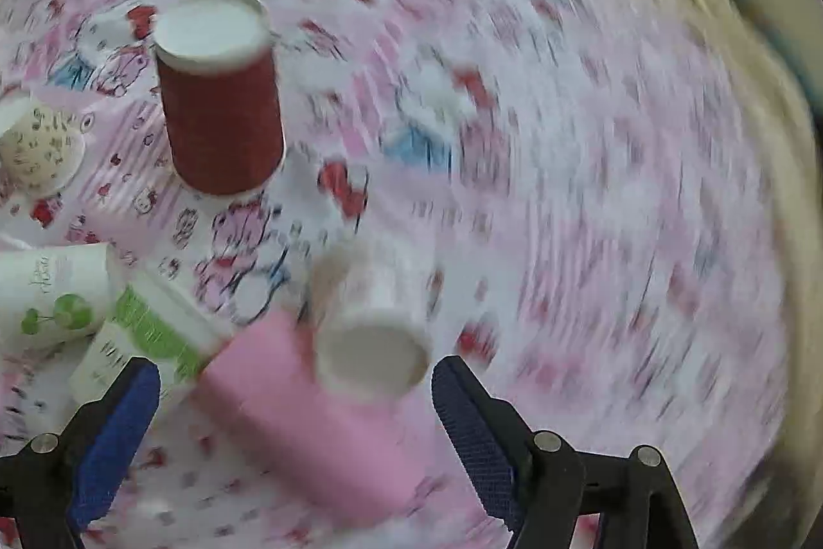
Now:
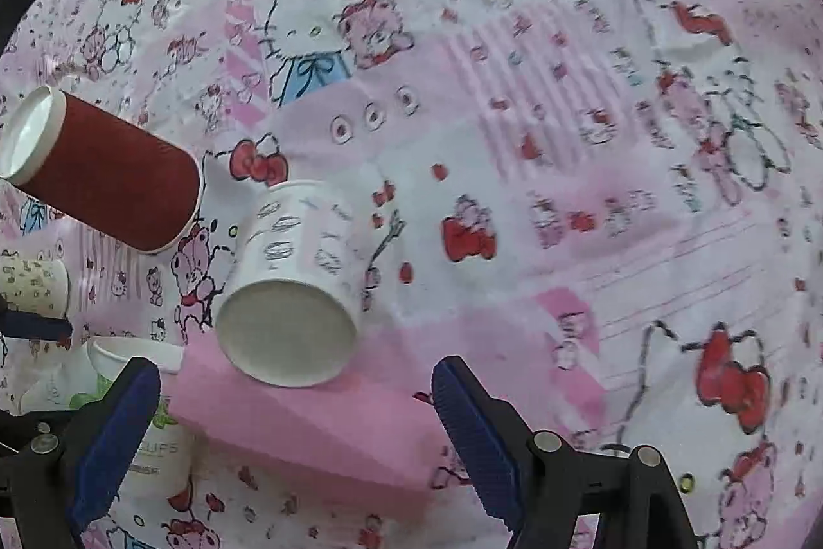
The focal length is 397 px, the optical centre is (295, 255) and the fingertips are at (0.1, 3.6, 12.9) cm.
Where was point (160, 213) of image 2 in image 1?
[244, 173]
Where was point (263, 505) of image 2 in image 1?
[209, 476]
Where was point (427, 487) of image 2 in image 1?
[402, 505]
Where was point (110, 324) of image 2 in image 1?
[114, 235]
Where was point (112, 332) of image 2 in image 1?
[114, 243]
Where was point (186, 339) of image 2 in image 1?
[202, 295]
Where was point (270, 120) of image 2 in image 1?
[370, 161]
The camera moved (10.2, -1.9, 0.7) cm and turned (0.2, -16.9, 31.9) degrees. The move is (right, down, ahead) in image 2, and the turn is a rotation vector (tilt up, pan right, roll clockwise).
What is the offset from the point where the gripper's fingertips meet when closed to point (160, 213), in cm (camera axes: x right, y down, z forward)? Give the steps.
Same point in image 1: (244, 173)
Lens distortion: small
Corrected for the turn = (244, 173) rotated by (-0.2, 16.9, -31.9) degrees = (321, 182)
Shift in x = 321 − 160 = 161 px
Pixels from centre = 321 − 295 = 26 px
Depth = (focal length × move right − pixels from centre × move ahead) ÷ shift = (397 × 10.2 − 26 × 0.7) ÷ 161 = (4049.4 − 18.2) ÷ 161 = 4031.2 ÷ 161 = 25.0 cm
Right of the camera ≈ -8.8 cm
Down from the camera ≈ -2.8 cm
From the fingertips = (right, down, depth) − fingertips = (-8.8, -2.8, 25.0) − (0.1, 3.6, 12.9) = (-8.9, -6.4, 12.1) cm
Would closing now pinch that exact spot? no
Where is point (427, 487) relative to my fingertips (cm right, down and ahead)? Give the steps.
Same point in image 1: (402, 505)
Lens distortion: too large to triangulate
Estimated depth ≈ 12.2 cm
Right of the camera ≈ 4.9 cm
Down from the camera ≈ 8.5 cm
From the fingertips = (right, down, depth) − fingertips = (4.9, 8.5, 12.2) − (0.1, 3.6, 12.9) = (4.8, 4.9, -0.7) cm
Would closing now pinch that exact spot? no
